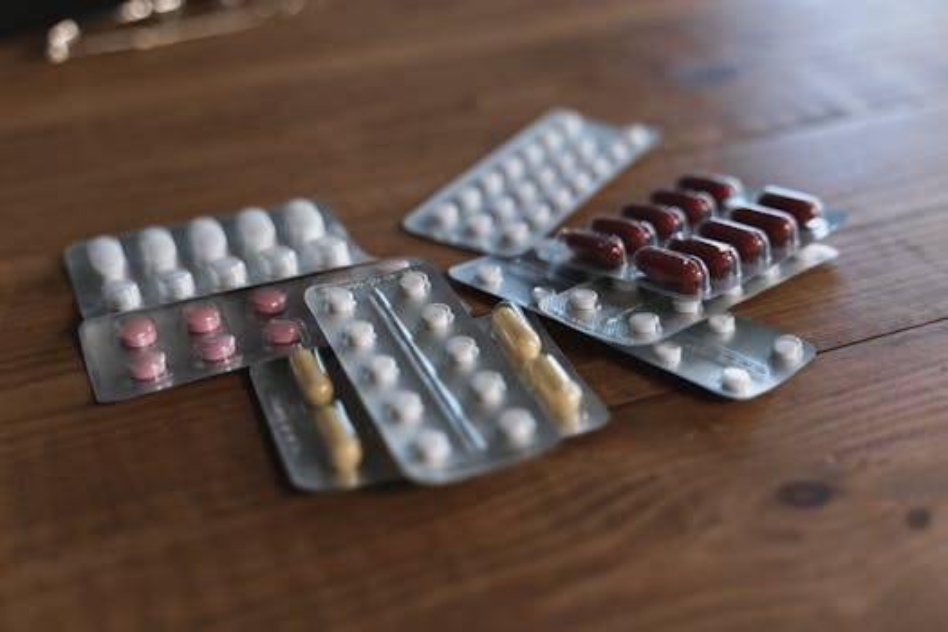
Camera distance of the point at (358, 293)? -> About 492 mm.
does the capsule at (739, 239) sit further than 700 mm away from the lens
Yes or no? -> no
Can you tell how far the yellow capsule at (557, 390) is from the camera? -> The yellow capsule at (557, 390) sits about 452 mm away.
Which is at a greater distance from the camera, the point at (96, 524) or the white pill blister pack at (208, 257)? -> The white pill blister pack at (208, 257) is more distant.
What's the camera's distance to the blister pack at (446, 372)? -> Roughly 460 mm from the viewpoint.
